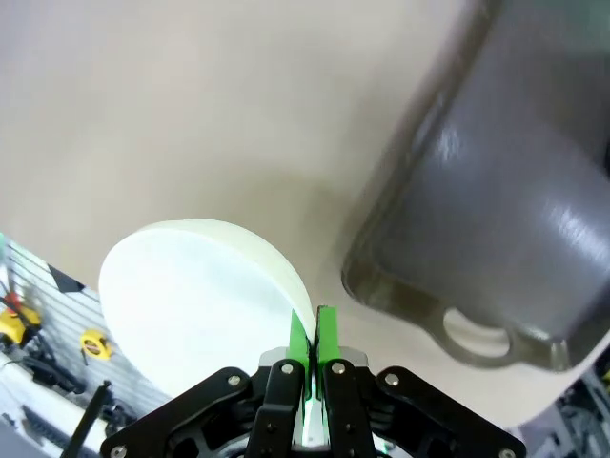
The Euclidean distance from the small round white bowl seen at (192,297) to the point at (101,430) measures 76.2cm.
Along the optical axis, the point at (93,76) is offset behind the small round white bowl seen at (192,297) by 4.6cm.
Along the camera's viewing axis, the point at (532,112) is 19.0cm out.
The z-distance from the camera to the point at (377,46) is 19.0cm.
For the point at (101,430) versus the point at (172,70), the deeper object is the point at (101,430).
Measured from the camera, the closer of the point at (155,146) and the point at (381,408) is the point at (381,408).
